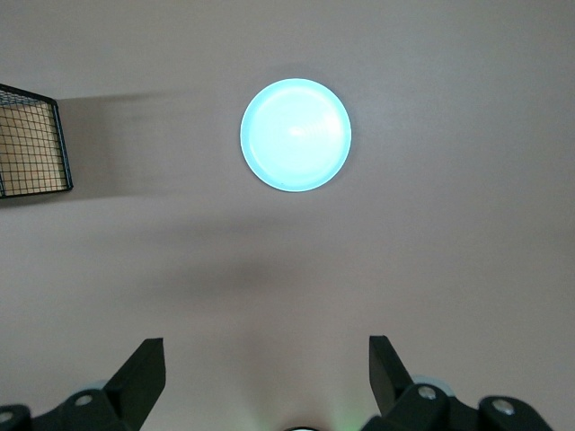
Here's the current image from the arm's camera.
The plate @ (296, 135) from the spot at pixel (549, 118), distance?
=> 42.6 cm
The spot at pixel (411, 247) from the spot at pixel (119, 348), distance?
=> 58.7 cm
The spot at pixel (364, 22) from the spot at pixel (171, 125), distance?
=> 36.5 cm
The spot at pixel (121, 304) from the spot at pixel (444, 366), distance?
=> 62.4 cm
Distance of the plate @ (296, 135) from the lens?
=> 59.6 cm
